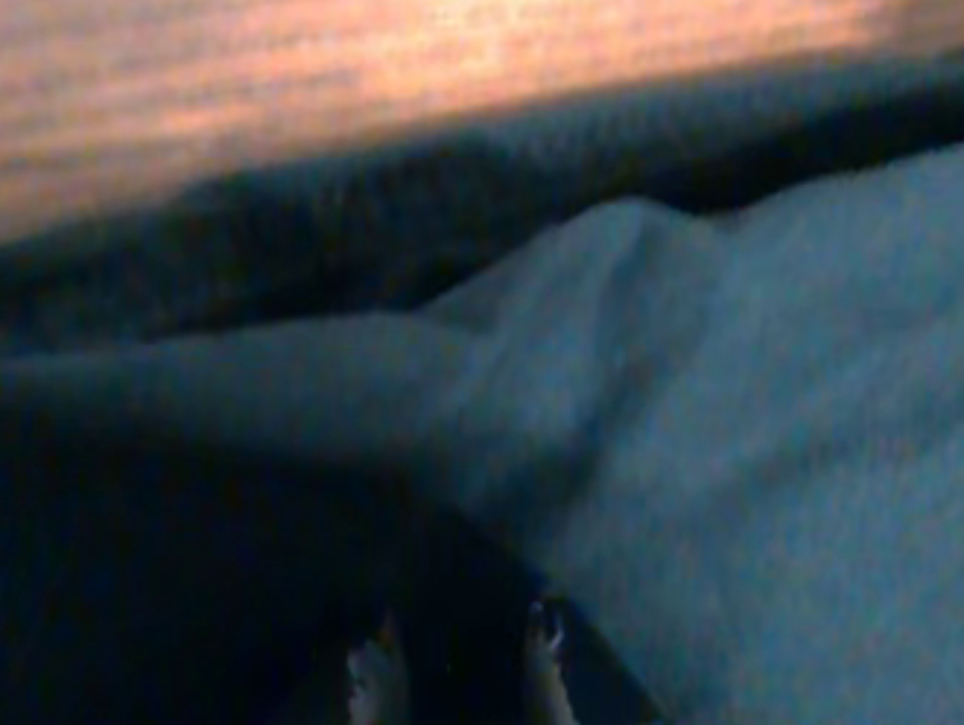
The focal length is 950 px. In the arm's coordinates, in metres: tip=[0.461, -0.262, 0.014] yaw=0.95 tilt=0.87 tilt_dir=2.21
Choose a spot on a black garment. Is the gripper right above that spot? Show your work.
Black garment: pixel (857, 366)
Spot straight below the gripper: (456, 647)
Error right in the image: about 0.065 m
Error up in the image: about 0.040 m
Image right, in the arm's axes = (cos(yaw), sin(yaw)) = (cos(0.95), sin(0.95)) = (0.582, 0.813)
Image up, in the arm's axes = (-sin(yaw), cos(yaw)) = (-0.813, 0.582)
Move = error right * image right + error up * image up = 0.065 * (0.582, 0.813) + 0.040 * (-0.813, 0.582) = (0.005, 0.076) m
New position = tip + move = (0.461, -0.262) + (0.005, 0.076) = (0.466, -0.186) m
Distance to move = sqrt(0.005^2 + 0.076^2) = 0.076 m
Lined up (within 0.02 m)? 0.076 >= 0.02, so no
